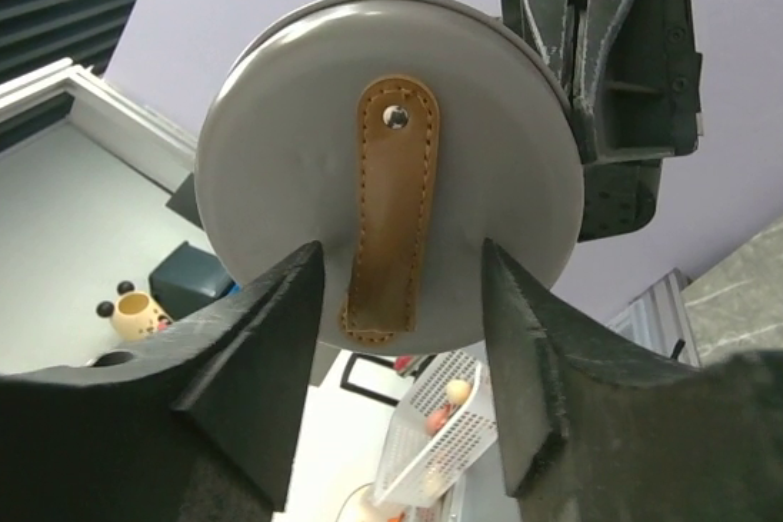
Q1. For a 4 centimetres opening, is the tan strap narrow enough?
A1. yes

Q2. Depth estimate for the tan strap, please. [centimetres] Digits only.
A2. 13.3

